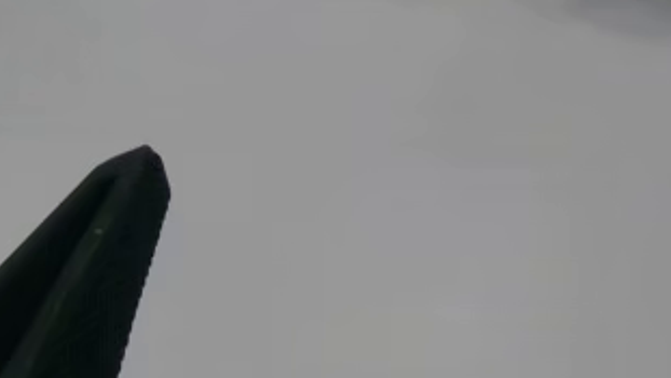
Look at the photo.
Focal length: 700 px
**Question:** I want to know how far pixel (322, 9) is from the camera. In cm, please. Round it. Tell me briefly.
**Answer:** Maybe 45 centimeters.

**Question:** Could you check if pixel (421, 65) is closer to the camera than 60 centimeters? Write 1 for yes and 0 for no.
**Answer:** 1

**Question:** Pixel (67, 141): less than 10 centimeters from camera? Write 1 for yes and 0 for no.
**Answer:** 0

**Question:** how far away is pixel (380, 98) from the camera in this shot
In cm, please. Round it. Tell me briefly.
**Answer:** 38 centimeters or so.

**Question:** Checking: how far is pixel (322, 279) from my camera right now? In cm, please. Round it. Tell me briefly.
**Answer:** It's roughly 29 centimeters from the lens.

